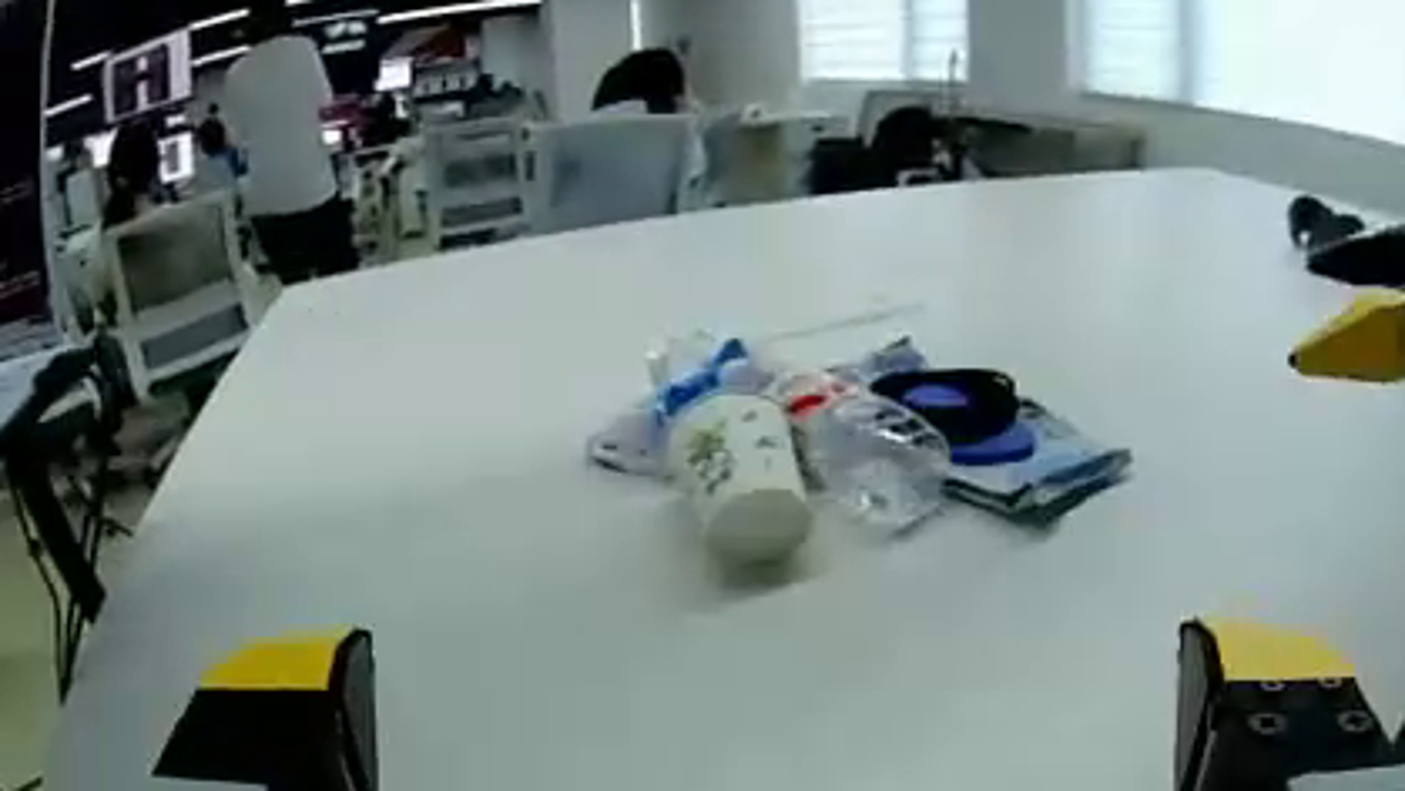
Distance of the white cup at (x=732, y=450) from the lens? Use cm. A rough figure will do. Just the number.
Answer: 35
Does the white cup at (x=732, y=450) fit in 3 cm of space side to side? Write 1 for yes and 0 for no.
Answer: 0
